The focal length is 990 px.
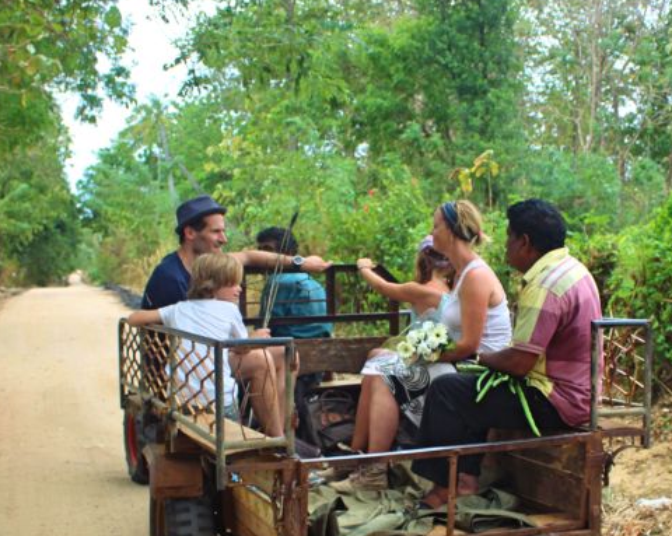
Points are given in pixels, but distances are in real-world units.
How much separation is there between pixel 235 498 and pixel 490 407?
1.24 m

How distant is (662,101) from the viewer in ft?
64.9

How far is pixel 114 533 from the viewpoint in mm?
6328

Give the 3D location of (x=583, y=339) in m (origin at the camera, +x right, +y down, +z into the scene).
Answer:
(1.13, 0.33, 4.45)

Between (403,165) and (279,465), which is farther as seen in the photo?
(403,165)

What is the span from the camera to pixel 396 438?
500 cm

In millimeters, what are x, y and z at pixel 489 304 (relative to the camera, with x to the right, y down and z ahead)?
(757, 179, 4832)

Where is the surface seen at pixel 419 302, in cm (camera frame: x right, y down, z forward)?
(47, 20, 555)

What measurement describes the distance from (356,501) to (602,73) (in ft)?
68.2

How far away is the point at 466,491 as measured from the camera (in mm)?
4554

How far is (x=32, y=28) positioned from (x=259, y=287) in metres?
3.29

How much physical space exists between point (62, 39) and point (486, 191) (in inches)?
410

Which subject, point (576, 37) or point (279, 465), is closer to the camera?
point (279, 465)

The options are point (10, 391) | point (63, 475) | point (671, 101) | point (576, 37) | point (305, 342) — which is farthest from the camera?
point (576, 37)

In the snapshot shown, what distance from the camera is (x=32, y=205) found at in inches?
1862

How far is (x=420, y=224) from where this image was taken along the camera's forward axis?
519 inches

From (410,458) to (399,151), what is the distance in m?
17.5

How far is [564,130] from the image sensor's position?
2460 centimetres

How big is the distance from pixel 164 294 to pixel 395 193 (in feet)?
27.3

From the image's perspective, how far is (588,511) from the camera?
165 inches

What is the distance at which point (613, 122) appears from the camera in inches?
882

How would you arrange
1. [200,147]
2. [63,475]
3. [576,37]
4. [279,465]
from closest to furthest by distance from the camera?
[279,465]
[63,475]
[576,37]
[200,147]

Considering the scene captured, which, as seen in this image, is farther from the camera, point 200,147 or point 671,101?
point 200,147
